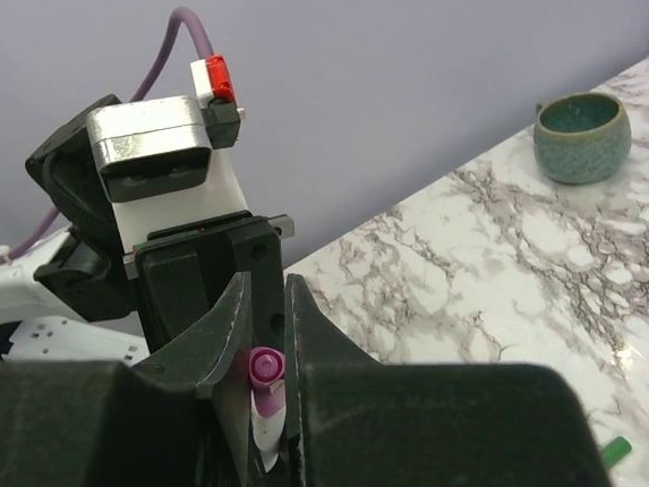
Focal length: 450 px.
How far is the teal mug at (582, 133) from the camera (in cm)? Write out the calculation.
Actual size ~ 12.2 cm
Edges: (582, 93), (582, 184)
Apparent size = 184 - 93 = 91 px
Depth = focal length * actual size / apparent size = 450 * 12.2 / 91 = 60.3 cm
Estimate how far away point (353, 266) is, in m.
0.654
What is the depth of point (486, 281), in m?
0.536
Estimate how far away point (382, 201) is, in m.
0.745
